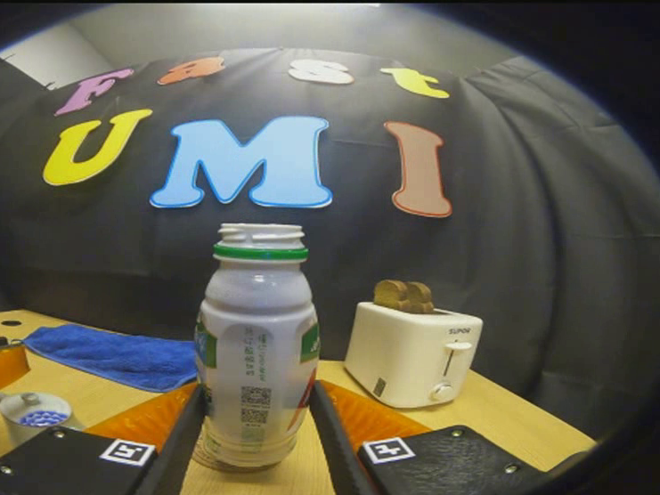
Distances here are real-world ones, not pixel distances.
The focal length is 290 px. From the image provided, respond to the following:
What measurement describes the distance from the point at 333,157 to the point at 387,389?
1.612 feet

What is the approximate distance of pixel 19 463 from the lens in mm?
19

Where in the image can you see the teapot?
(36,415)

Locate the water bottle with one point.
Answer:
(256,347)

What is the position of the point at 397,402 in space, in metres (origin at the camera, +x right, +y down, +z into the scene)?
(0.102, 0.209, 0.318)

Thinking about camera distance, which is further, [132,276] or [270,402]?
[132,276]

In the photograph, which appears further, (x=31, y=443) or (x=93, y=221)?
(x=93, y=221)

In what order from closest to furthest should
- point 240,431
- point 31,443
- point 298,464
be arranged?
point 31,443 < point 240,431 < point 298,464

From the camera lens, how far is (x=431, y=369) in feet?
1.025

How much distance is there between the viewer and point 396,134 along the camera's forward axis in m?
0.619

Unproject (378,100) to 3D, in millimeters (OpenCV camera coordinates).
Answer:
(154, -412, 638)

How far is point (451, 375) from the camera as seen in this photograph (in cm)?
31.8

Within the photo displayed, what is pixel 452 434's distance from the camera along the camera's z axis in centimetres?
7.8

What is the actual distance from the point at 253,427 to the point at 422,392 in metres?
0.278

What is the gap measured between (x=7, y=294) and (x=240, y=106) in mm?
837

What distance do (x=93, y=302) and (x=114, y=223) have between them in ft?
0.747

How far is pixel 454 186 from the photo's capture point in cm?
61.1

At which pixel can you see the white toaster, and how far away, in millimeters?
(413, 352), 319 millimeters

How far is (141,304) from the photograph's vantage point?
52.6 cm

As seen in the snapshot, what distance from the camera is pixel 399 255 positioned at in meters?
0.580
